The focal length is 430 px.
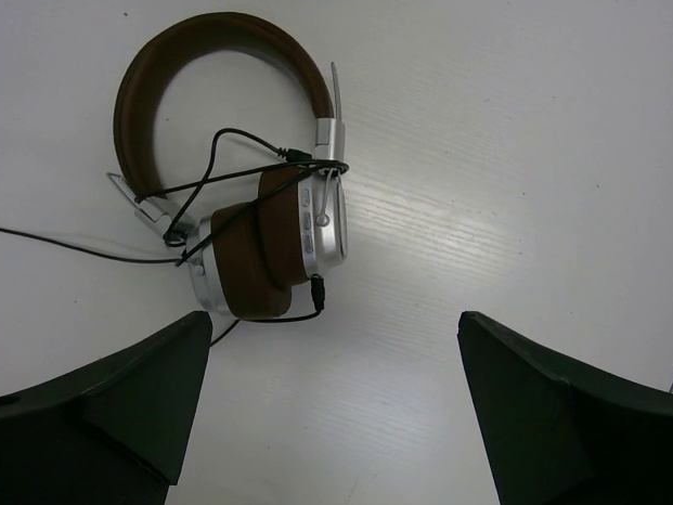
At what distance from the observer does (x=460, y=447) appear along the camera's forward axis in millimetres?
328

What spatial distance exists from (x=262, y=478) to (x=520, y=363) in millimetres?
291

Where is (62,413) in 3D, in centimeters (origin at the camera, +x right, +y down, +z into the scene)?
(-4.5, 2.6, 6.9)

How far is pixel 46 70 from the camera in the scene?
29.2cm

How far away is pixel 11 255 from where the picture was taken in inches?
11.99

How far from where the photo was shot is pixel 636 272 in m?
0.316

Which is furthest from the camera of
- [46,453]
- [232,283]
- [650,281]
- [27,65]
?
[650,281]

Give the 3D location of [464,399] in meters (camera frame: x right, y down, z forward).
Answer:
(0.098, 0.113, 0.323)

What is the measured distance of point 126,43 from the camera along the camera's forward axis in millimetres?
292

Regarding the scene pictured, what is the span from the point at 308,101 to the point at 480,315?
0.215 m

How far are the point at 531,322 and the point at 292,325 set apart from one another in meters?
0.180

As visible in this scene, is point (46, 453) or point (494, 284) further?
point (494, 284)

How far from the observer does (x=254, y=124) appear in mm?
298

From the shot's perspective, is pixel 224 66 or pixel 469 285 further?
pixel 469 285

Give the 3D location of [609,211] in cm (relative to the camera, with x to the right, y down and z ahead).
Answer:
(20.3, -3.0, 31.1)

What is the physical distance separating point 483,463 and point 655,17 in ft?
1.151

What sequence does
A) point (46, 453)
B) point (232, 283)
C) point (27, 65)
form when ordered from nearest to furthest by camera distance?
point (46, 453) < point (232, 283) < point (27, 65)

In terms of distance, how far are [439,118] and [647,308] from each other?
21.6 cm

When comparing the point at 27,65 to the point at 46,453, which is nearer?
the point at 46,453

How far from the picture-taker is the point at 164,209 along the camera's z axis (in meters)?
0.266

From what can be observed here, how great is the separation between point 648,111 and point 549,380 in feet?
1.030

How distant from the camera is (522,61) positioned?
299 millimetres

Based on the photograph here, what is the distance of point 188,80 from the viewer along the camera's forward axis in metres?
0.293
